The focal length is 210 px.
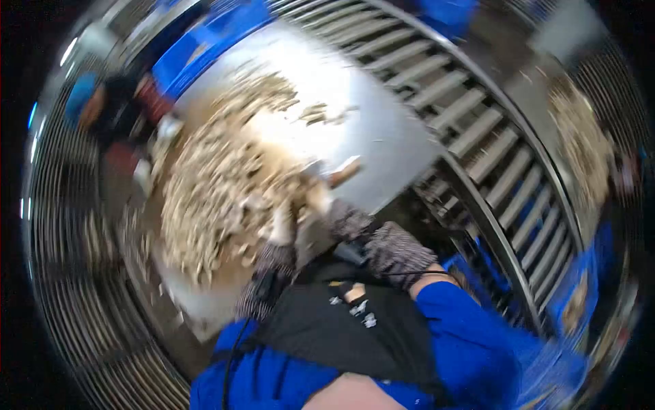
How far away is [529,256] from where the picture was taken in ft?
1.98

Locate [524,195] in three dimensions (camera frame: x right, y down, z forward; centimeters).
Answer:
(84.2, -4.1, 66.8)

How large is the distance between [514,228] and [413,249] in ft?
2.18

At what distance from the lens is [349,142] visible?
0.71 m

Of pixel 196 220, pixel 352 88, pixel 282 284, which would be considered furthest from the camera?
pixel 352 88

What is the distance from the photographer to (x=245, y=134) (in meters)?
0.71

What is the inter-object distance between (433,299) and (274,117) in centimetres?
75.7

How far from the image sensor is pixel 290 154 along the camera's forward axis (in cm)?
69.8

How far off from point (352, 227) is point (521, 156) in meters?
0.89

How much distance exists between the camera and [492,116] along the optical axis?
0.72 m

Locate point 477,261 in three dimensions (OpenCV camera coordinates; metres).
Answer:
(0.814, 0.333, 0.999)

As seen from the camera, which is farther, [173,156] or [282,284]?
[173,156]

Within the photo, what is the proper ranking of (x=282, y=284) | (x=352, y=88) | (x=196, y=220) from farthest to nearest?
(x=352, y=88) → (x=196, y=220) → (x=282, y=284)

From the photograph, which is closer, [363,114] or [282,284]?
[282,284]

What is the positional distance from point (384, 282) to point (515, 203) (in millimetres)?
737

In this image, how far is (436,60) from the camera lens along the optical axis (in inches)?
29.63

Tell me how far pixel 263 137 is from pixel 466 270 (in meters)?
1.35

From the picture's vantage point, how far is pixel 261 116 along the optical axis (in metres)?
0.71

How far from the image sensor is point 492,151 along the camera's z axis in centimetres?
71.2

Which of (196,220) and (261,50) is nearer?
(196,220)

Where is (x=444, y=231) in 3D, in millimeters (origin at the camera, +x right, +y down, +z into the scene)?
(634, 163, 1142)

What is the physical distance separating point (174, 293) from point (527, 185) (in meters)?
1.69

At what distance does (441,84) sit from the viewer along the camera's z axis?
764 millimetres
